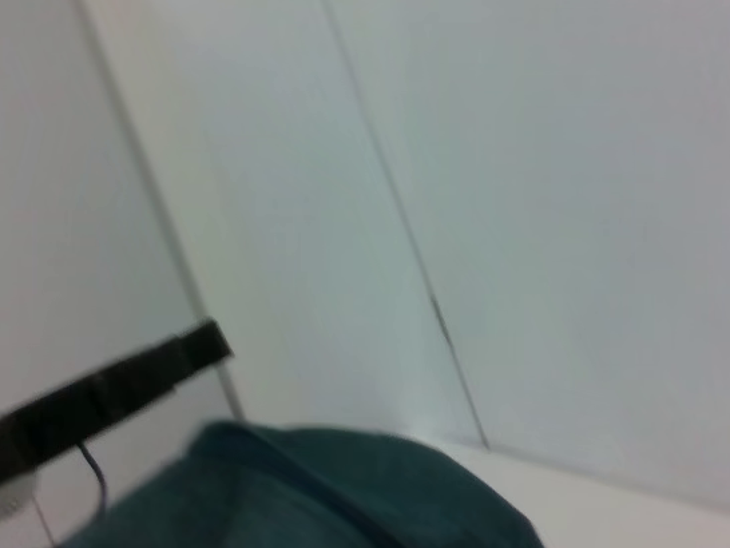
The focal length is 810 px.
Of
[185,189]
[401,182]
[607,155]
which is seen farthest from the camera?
[185,189]

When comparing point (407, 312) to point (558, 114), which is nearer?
point (558, 114)

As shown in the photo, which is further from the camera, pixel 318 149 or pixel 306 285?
pixel 306 285

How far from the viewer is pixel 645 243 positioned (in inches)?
19.43

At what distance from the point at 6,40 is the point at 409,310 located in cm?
88.8

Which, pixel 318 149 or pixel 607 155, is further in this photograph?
pixel 318 149

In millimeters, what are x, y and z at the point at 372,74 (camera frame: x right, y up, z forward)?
(6, 167, 676)

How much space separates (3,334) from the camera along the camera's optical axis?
4.285 feet

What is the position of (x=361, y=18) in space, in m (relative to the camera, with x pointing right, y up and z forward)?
(-0.003, 0.207, 0.656)

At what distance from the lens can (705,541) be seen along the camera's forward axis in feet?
1.67

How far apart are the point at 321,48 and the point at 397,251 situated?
0.641 ft

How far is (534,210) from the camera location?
0.57 metres

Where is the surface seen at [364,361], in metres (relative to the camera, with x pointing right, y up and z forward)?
(-0.001, -0.097, 0.892)

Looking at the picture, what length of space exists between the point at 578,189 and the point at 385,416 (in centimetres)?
43.7

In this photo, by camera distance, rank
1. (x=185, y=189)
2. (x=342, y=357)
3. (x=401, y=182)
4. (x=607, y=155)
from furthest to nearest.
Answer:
(x=185, y=189) → (x=342, y=357) → (x=401, y=182) → (x=607, y=155)

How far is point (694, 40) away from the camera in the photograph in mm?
419

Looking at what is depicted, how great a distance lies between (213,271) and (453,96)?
76.9cm

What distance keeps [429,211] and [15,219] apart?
0.87 m

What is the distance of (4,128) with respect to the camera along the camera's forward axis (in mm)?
1287

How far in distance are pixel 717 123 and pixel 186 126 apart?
830 millimetres

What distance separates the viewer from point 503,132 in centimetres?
56.5

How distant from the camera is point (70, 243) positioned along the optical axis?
4.374ft

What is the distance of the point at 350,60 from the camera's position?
0.69 meters
